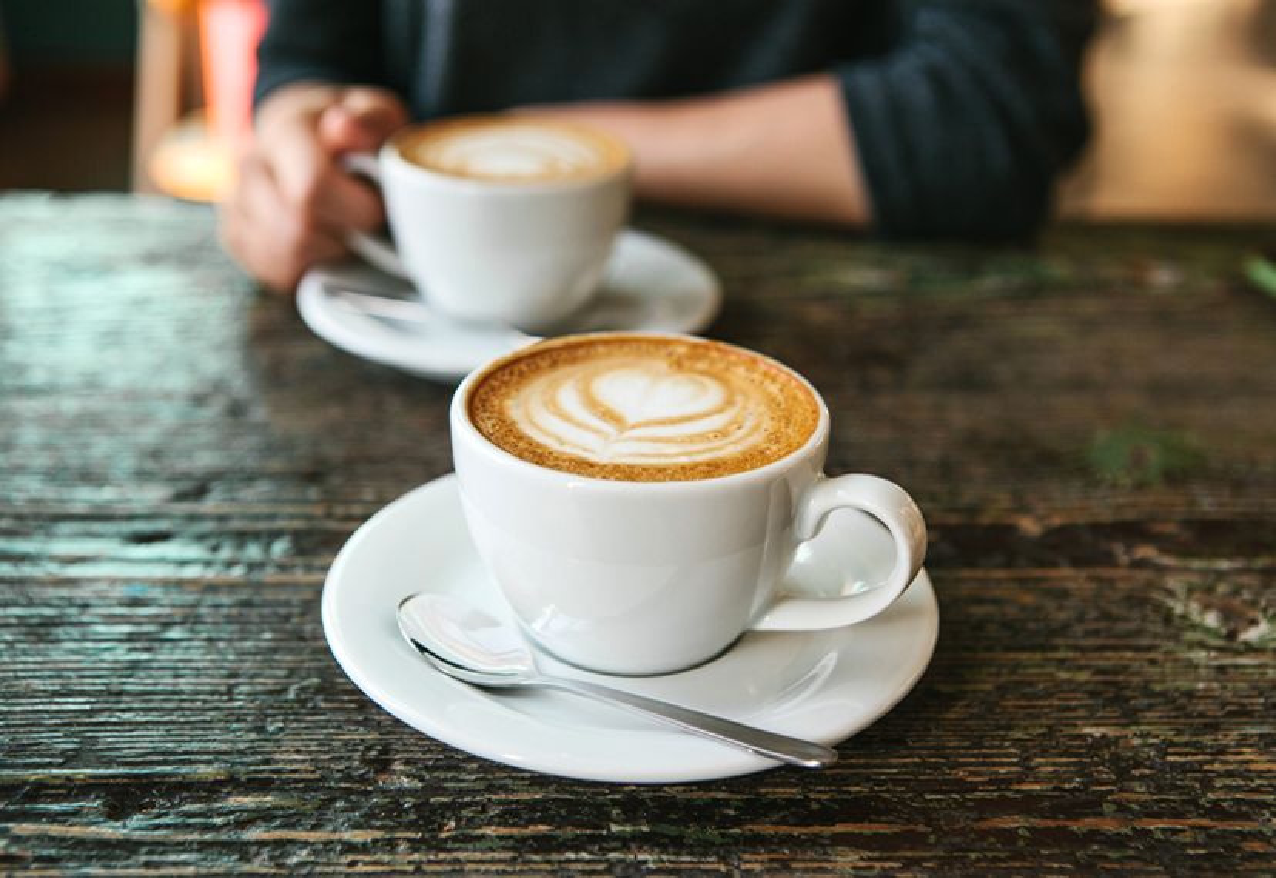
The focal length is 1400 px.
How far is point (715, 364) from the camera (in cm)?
40.0
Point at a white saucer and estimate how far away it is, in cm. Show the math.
Location: (595, 730)
Edges: (327, 633), (914, 680)
Apparent size = √((914 − 327)² + (680 − 633)²) = 589 px
Actual size ≈ 14.6 cm
Depth = focal length × actual size / apparent size = 1400 × 14.6 / 589 = 34.7 cm
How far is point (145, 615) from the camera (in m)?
0.380
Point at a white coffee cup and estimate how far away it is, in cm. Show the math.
Location: (658, 532)
Edges: (464, 499), (917, 569)
Apparent size = √((917 − 464)² + (569 − 499)²) = 458 px
Actual size ≈ 11.3 cm
Depth = focal length × actual size / apparent size = 1400 × 11.3 / 458 = 34.5 cm
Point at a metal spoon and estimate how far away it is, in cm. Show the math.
Location: (515, 667)
Edges: (398, 618), (829, 763)
Apparent size = √((829 − 398)² + (763 − 618)²) = 455 px
Actual size ≈ 11.3 cm
Depth = focal length × actual size / apparent size = 1400 × 11.3 / 455 = 34.8 cm
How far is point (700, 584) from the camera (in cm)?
34.5
